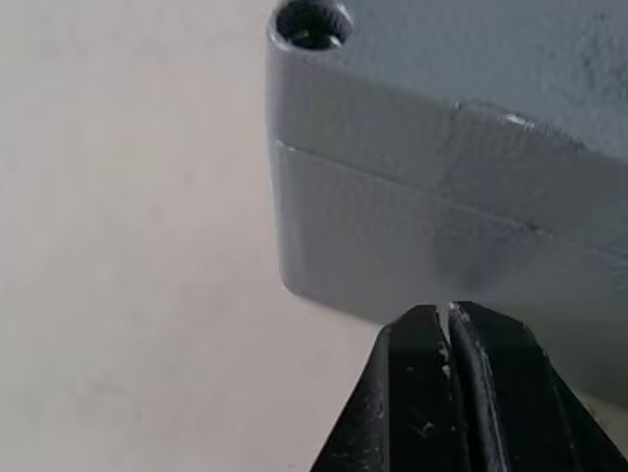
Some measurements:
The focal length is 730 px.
estimated 3D distance, point [195, 357] to point [507, 302]: 0.050m.
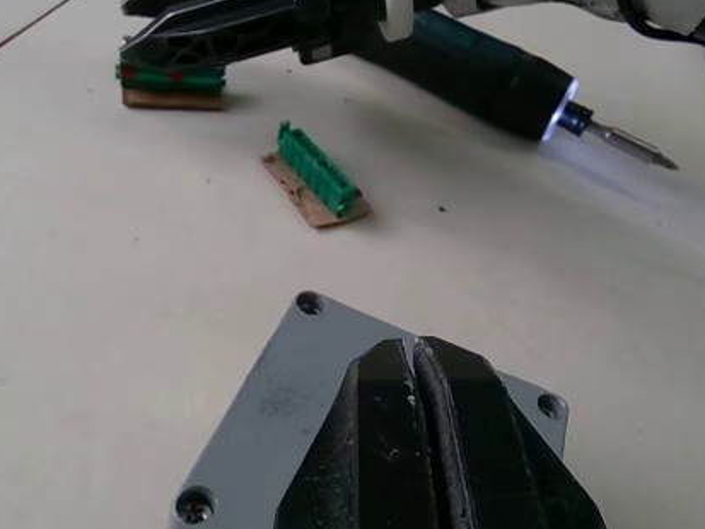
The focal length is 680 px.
estimated 3D distance, point [627, 337] to point [593, 345]: 0.020m.
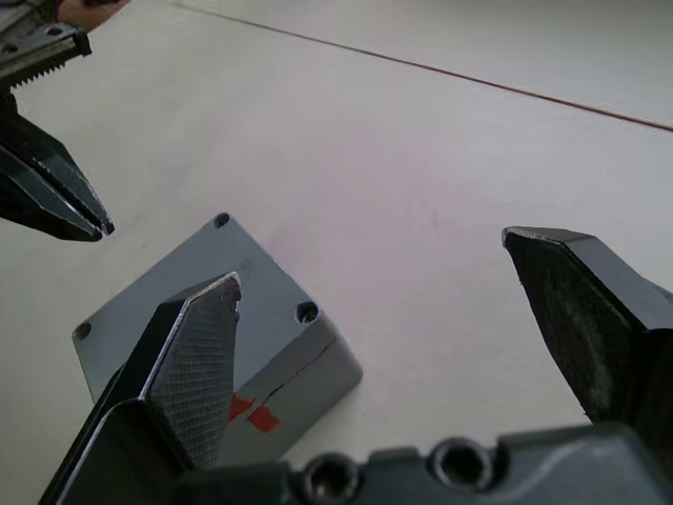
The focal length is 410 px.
estimated 3D distance, point [491, 91] to point [176, 356]: 0.268m.
